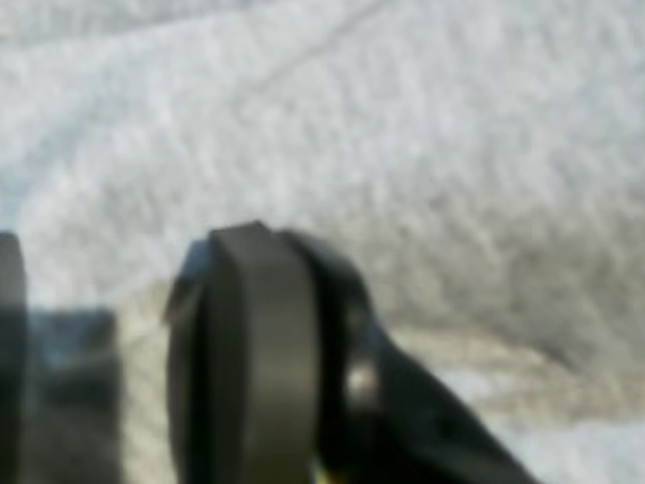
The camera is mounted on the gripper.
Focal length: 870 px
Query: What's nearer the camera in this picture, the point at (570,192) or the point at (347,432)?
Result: the point at (347,432)
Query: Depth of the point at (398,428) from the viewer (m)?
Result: approx. 0.085 meters
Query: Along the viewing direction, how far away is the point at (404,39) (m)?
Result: approx. 0.131 meters
